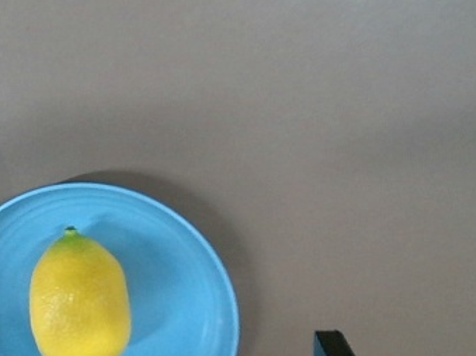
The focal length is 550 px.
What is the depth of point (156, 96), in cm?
35.1
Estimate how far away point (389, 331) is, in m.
0.372
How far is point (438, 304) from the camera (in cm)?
36.8
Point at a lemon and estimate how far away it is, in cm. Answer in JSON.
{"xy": [80, 318], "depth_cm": 30.9}
